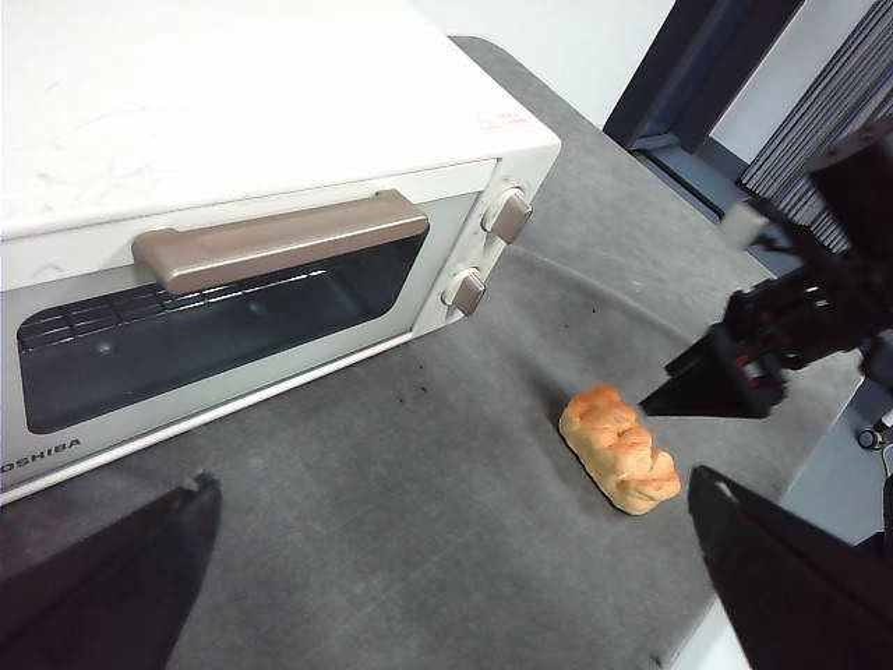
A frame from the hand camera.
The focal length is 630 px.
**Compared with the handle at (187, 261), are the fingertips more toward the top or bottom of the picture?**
bottom

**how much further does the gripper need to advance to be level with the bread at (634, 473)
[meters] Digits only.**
0.303

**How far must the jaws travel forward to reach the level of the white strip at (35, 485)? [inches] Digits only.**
6.6

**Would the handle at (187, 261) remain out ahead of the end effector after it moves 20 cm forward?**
no

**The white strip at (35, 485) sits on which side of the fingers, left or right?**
left

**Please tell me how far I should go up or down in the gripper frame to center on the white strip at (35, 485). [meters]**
down 0.111

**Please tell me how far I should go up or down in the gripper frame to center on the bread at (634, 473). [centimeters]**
down 19.2

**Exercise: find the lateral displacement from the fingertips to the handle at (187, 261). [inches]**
left 4.0

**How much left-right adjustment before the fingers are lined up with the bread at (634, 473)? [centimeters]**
right 13.1

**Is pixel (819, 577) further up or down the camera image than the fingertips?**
down

